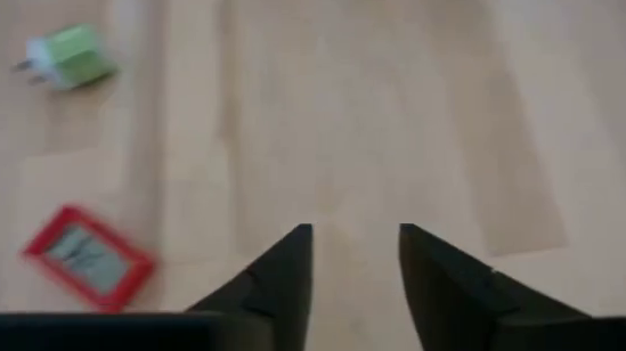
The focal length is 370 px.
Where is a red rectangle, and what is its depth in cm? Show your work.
Position in the image: (88, 256)
Edges: (45, 225), (137, 291)
Size in the image = √((137 - 45)² + (291 - 225)²) = 113 px
Actual size ≈ 6.3 cm
Distance = focal length × actual size / size in the image = 370 × 6.3 / 113 = 20.6 cm
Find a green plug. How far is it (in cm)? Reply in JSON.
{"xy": [68, 56], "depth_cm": 22.9}
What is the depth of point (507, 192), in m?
0.220
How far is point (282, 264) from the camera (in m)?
0.077
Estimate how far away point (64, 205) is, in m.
0.208
